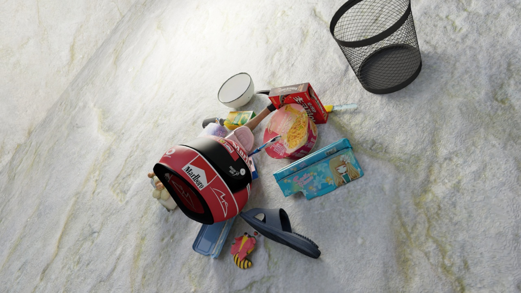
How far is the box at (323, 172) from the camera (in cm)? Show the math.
Endpoints: (282, 191), (355, 156)
True size: about 22.7 cm
Size in pixels = sqrt((355 - 282)^2 + (191 - 156)^2) = 81 px
Focal length: about 370 px
Depth = focal length * true size / size in pixels = 370 * 22.7 / 81 = 103.7 cm
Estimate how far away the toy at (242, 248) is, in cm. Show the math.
Endpoints: (246, 232), (239, 268)
True size: about 10.0 cm
Size in pixels = sqrt((246 - 239)^2 + (268 - 232)^2) = 37 px
Depth = focal length * true size / size in pixels = 370 * 10.0 / 37 = 100.0 cm
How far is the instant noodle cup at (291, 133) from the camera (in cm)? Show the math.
Endpoints: (290, 103), (291, 159)
True size: about 17.1 cm
Size in pixels = sqrt((291 - 290)^2 + (159 - 103)^2) = 56 px
Depth = focal length * true size / size in pixels = 370 * 17.1 / 56 = 113.0 cm
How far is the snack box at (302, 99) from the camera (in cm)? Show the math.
Endpoints: (269, 91), (328, 114)
True size: about 19.7 cm
Size in pixels = sqrt((328 - 269)^2 + (114 - 91)^2) = 63 px
Depth = focal length * true size / size in pixels = 370 * 19.7 / 63 = 115.7 cm
